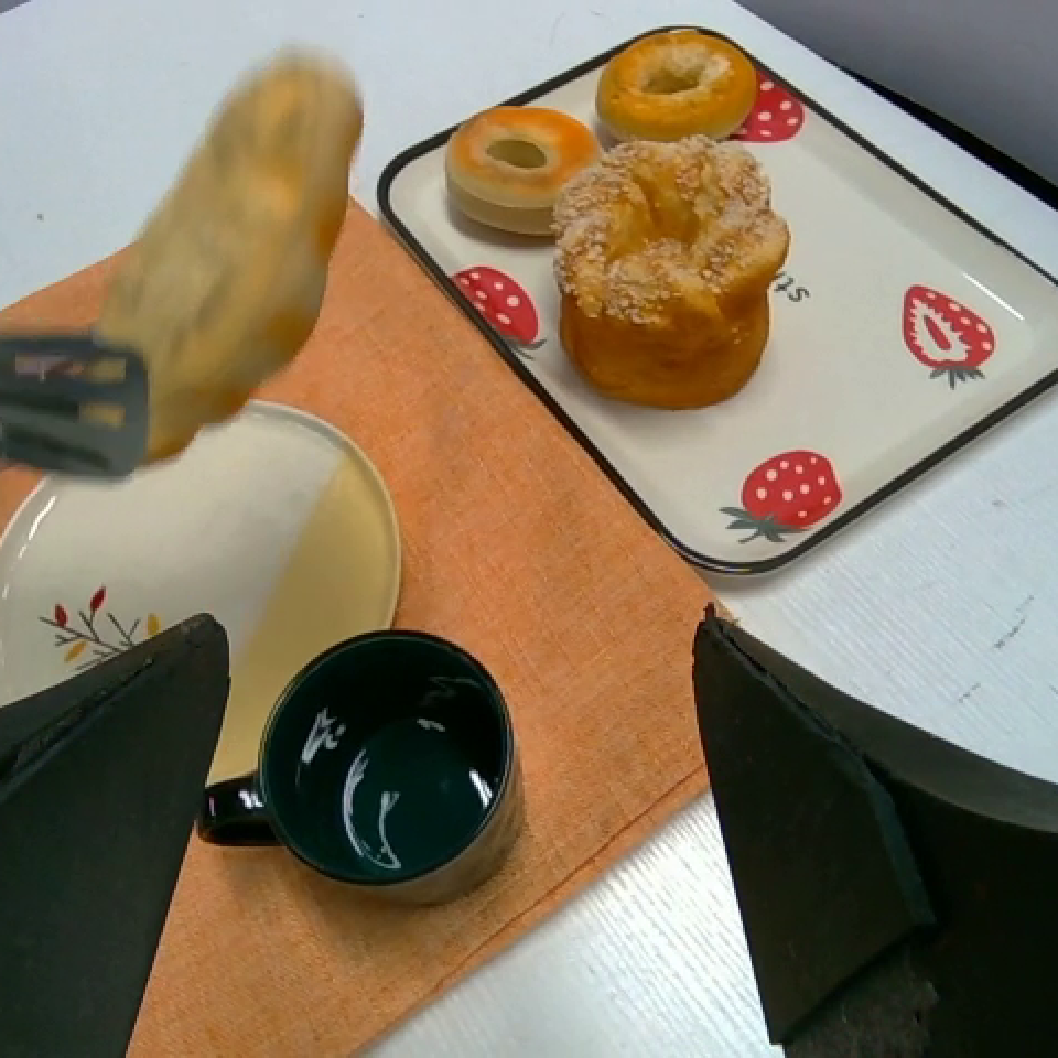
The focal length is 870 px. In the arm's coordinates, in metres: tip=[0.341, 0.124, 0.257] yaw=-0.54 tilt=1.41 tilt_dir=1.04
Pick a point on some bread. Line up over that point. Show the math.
Bread: pixel (232, 254)
Spot straight below the gripper: (506, 832)
Error right in the image ≈ -0.075 m
Error up in the image ≈ 0.139 m
Image right, in the arm's axes = (cos(yaw), sin(yaw)) = (cos(-0.54), sin(-0.54)) = (0.858, -0.514)
Image up, in the arm's axes = (-sin(yaw), cos(yaw)) = (0.514, 0.858)
Move = error right × image right + error up × image up = -0.075 × (0.858, -0.514) + 0.139 × (0.514, 0.858) = (0.007, 0.158) m
New position = tip + move = (0.341, 0.124) + (0.007, 0.158) = (0.348, 0.282) m
Length of the move = √(0.007² + 0.158²) = 0.158 m
Lined up before moving (within 0.02 m)? 0.158 ≥ 0.02, so no
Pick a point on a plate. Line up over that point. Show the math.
Plate: pixel (188, 578)
Spot straight below the gripper: (506, 832)
Error right in the image ≈ -0.158 m
Error up in the image ≈ 0.131 m
Image right, in the arm's axes = (cos(yaw), sin(yaw)) = (cos(-0.54), sin(-0.54)) = (0.858, -0.514)
Image up, in the arm's axes = (-sin(yaw), cos(yaw)) = (0.514, 0.858)
Move = error right × image right + error up × image up = -0.158 × (0.858, -0.514) + 0.131 × (0.514, 0.858) = (-0.068, 0.194) m
New position = tip + move = (0.341, 0.124) + (-0.068, 0.194) = (0.273, 0.318) m
Length of the move = √((-0.068)² + 0.194²) = 0.206 m
Lined up before moving (within 0.02 m)? 0.206 ≥ 0.02, so no
